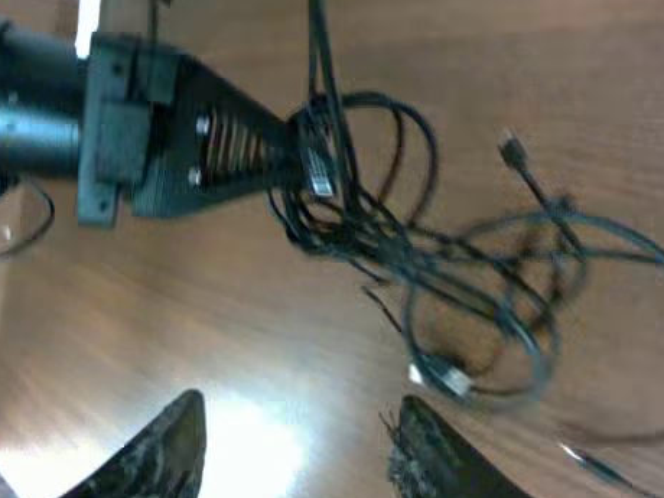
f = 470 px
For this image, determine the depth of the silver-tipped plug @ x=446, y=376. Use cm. Somewhere near 32.5 cm.
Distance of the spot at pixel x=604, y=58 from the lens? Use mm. Its depth is about 288 mm.
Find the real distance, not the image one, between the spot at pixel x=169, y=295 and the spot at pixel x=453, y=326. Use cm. Close to 32.0 cm.
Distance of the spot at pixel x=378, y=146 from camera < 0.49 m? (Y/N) Y
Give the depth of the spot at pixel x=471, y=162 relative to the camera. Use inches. 12.9 in or so.
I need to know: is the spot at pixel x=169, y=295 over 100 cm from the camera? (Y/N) N
